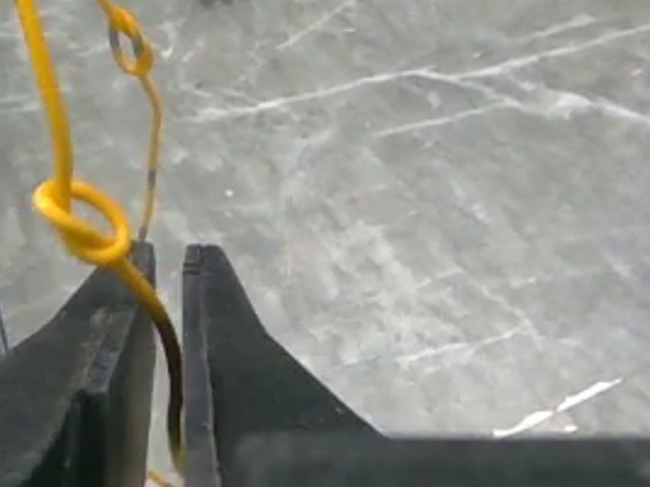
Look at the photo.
- How far would I have to move to get from the surface at (93, 140) to the surface at (10, 18) in a straight line? (Unit: inches) Roughly is fine. Write numbers in words.
- four inches
- Is the distance from the camera to the surface at (264, 157) greater than the distance to the surface at (631, 342)? (yes/no)
- yes
- Of the surface at (566, 368) and the surface at (310, 468), which sits deeper in the scene?
- the surface at (566, 368)
- ok so the surface at (10, 18) and the surface at (475, 66), which one is further away from the camera in this shot
- the surface at (10, 18)
- What's the distance to the surface at (93, 140) from the camera position? (Unit: inches) Roughly is fine. Write numbers in words.
- twenty inches
